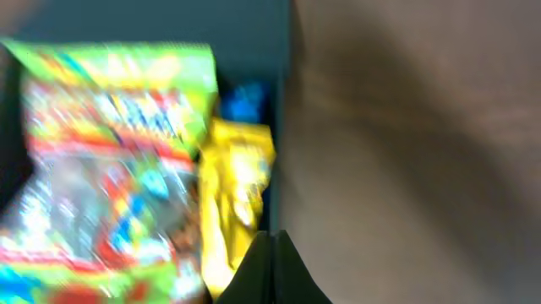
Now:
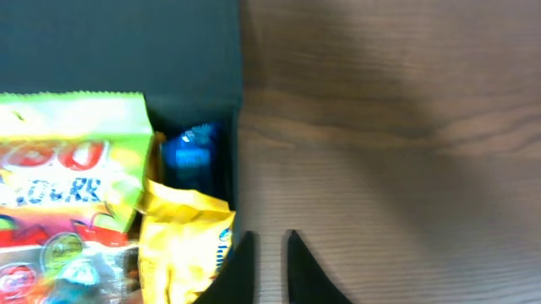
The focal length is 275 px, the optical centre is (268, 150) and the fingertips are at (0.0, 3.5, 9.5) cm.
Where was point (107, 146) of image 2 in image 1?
[182, 90]
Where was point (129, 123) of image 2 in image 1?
[200, 73]
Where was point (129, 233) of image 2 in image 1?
[193, 161]
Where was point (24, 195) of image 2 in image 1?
[126, 121]
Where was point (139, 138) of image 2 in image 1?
[206, 87]
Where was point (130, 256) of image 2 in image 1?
[193, 181]
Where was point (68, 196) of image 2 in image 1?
[153, 124]
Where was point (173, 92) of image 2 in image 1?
[234, 50]
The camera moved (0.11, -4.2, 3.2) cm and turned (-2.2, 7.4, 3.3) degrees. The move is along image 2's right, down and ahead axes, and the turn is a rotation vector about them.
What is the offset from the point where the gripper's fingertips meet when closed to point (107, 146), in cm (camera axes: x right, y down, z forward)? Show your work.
Match in image 1: (182, 90)
Lens distortion: small
Without the rotation = (182, 90) rotated by (2.2, -7.4, -3.3) degrees = (136, 82)
Shift in y = 82 - 146 = -64 px
Pixels from centre = 82 - 150 = -68 px
Depth = (focal length * move down - pixels from centre * move ahead) / shift = (275 * (-4.2) - (-68) * 3.2) / (-64) = (-1155 - (-217.6)) / (-64) = -937.4 / (-64) = 14.6 cm
Right of the camera = (x - centre x) * depth / focal length = (107 - 268) * 14.6 / 275 = -8.5 cm
Down from the camera = (y - centre y) * depth / focal length = (146 - 150) * 14.6 / 275 = -0.2 cm
From the fingertips = (right, down, depth) - fingertips = (-8.5, -0.2, 14.6) - (0.0, 3.5, 9.5) = (-8.5, -3.7, 5.1) cm
Is that point where the fingertips would close? no
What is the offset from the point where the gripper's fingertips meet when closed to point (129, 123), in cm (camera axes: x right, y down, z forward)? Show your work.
Match in image 1: (200, 73)
Lens distortion: small
Without the rotation = (200, 73) rotated by (2.2, -7.4, -3.3) degrees = (155, 63)
Shift in y = 63 - 123 = -60 px
Pixels from centre = 63 - 150 = -87 px
Depth = (focal length * move down - pixels from centre * move ahead) / shift = (275 * (-4.2) - (-87) * 3.2) / (-60) = (-1155 - (-278.4)) / (-60) = -876.6 / (-60) = 14.6 cm
Right of the camera = (x - centre x) * depth / focal length = (129 - 268) * 14.6 / 275 = -7.4 cm
Down from the camera = (y - centre y) * depth / focal length = (123 - 150) * 14.6 / 275 = -1.4 cm
From the fingertips = (right, down, depth) - fingertips = (-7.4, -1.4, 14.6) - (0.0, 3.5, 9.5) = (-7.4, -4.9, 5.1) cm
Is that point where the fingertips would close? no
